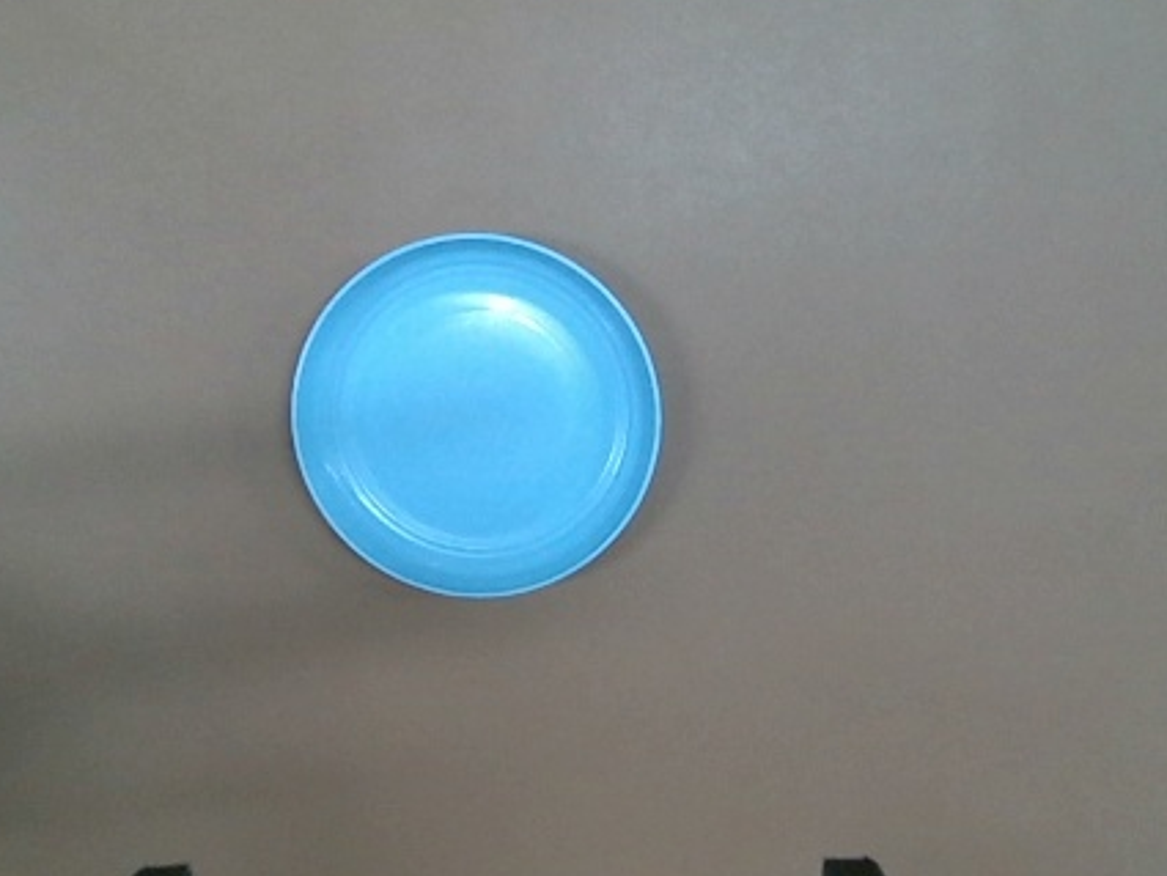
<question>Could a parallel gripper set to 12 centimeters close around the blue plate at [476, 405]? Answer yes or no.</question>
<answer>No.</answer>
<question>Tell me the distance between the camera and the blue plate at [476, 405]. [centimetres] Just the number.</question>
<answer>58.7</answer>
